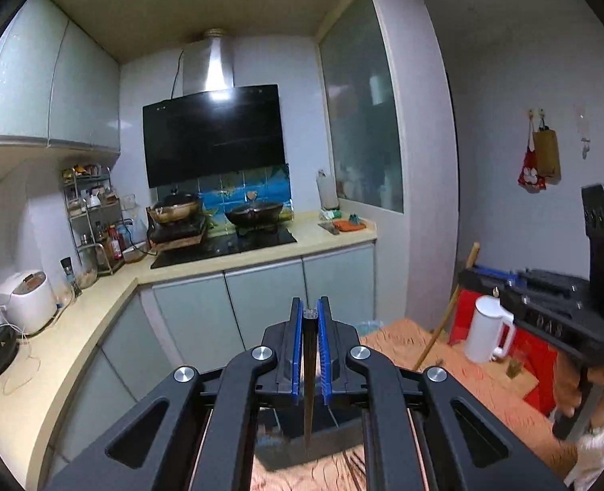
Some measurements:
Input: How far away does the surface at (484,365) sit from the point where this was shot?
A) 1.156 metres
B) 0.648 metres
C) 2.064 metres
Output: B)
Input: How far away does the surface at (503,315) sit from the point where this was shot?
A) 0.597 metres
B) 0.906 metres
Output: A)
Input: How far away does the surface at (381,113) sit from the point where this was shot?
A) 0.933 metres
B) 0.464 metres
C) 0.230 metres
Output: A)
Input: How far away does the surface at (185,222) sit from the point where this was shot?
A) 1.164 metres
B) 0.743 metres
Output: A)
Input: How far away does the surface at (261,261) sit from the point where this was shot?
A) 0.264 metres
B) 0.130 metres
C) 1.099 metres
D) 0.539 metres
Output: C)
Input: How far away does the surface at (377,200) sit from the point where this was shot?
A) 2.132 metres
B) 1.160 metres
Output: B)
